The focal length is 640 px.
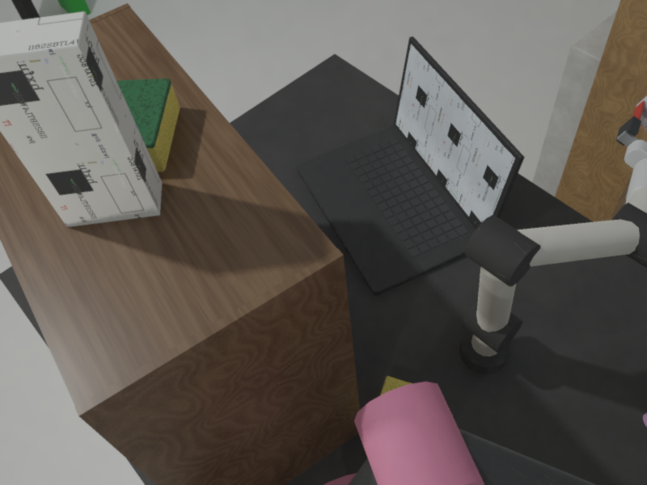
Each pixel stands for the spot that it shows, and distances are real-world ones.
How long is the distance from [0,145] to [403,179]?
714mm

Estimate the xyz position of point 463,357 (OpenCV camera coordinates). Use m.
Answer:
(0.214, 0.177, 0.982)

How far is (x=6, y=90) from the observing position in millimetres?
473

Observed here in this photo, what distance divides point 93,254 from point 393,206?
67.4cm

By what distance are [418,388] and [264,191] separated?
0.778 ft

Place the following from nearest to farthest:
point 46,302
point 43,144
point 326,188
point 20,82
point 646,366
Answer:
point 20,82
point 43,144
point 46,302
point 646,366
point 326,188

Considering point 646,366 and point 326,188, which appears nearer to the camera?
point 646,366

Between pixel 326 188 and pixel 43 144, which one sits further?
pixel 326 188

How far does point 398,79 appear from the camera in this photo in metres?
2.611

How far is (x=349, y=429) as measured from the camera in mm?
910

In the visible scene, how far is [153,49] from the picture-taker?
0.755 meters

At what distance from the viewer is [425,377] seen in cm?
98.6

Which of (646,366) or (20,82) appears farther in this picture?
(646,366)

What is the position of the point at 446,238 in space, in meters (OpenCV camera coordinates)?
(0.215, -0.006, 1.114)

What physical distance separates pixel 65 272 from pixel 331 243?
24.2 cm

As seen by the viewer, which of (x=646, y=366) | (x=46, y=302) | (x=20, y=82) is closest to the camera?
(x=20, y=82)

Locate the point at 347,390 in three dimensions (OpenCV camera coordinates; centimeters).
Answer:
(3.0, 18.4, 79.7)

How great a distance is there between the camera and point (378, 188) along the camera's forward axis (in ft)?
3.908

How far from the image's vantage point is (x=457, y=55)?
8.746ft

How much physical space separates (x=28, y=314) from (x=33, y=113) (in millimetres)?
720

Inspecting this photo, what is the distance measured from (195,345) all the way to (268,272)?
0.089 m

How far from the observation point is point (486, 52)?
8.734ft

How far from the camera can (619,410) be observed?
932 mm
